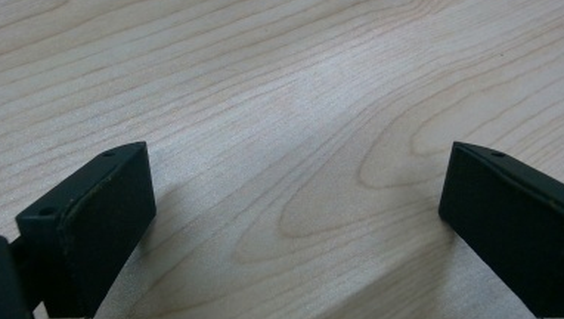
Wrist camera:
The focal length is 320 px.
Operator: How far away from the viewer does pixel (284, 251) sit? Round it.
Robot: Approx. 9 centimeters
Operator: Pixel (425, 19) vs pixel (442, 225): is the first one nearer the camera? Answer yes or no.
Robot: No
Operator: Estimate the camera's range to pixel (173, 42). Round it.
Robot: Approx. 12 centimeters
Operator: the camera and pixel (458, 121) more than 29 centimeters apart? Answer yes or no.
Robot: No
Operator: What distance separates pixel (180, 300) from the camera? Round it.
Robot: Approx. 8 centimeters
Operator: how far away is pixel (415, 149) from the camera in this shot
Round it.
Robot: Approx. 11 centimeters
